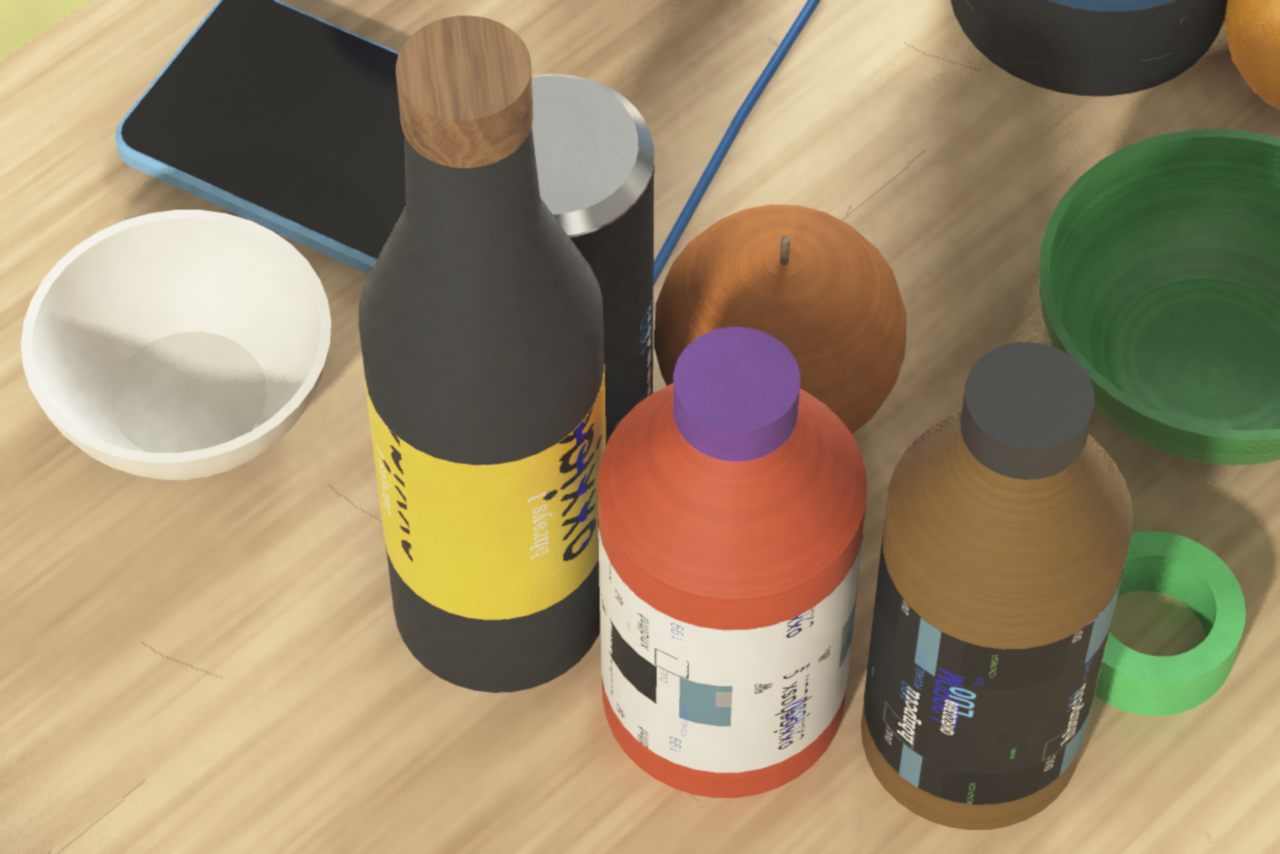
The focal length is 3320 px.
Q: How far from the point at <175, 378> is the bottle at <484, 379>? I need it in inches.
A: 7.9
Q: Report the depth value at the bottle at <484, 379>. I need it in inches.
A: 31.1
Q: How far is the point at <836, 719> from me, looking through this camera? I need it in inches.
A: 35.3
Q: how far is it the point at <1161, 277> to the point at <827, 342>
I need it in inches.
A: 5.1
Q: What's the camera's distance to the point at <1161, 277>? I need it in inches.
A: 38.6
